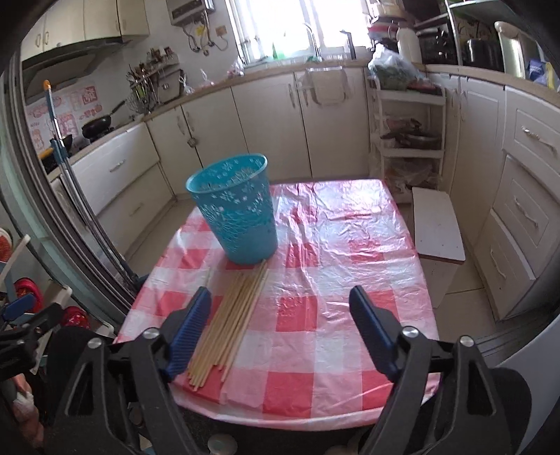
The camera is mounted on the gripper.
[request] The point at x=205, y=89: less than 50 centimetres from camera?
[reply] No.
